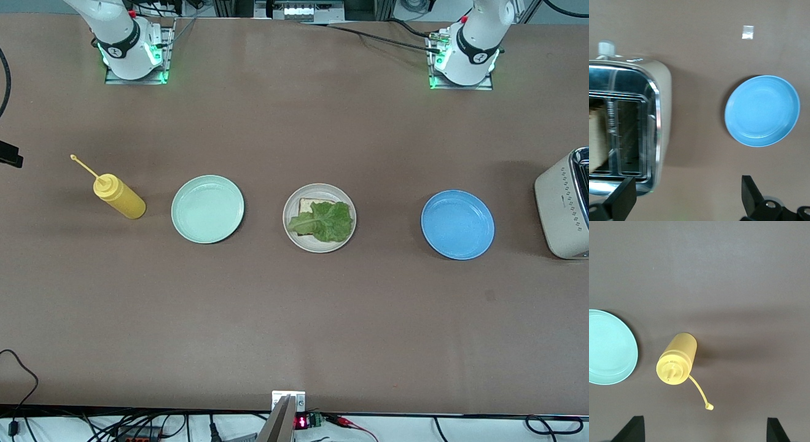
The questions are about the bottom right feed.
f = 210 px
For alignment with the mustard bottle near (677, 360), how much vertical motion in the tool frame does the gripper need (cm)? Answer: 0.9 up
remaining gripper advance to the mustard bottle near (677, 360) (cm)? Leave out the unit. Answer: 21.7
Sideways move to line up with the mustard bottle near (677, 360), please. (Unit: cm) Answer: 6.6 to the left
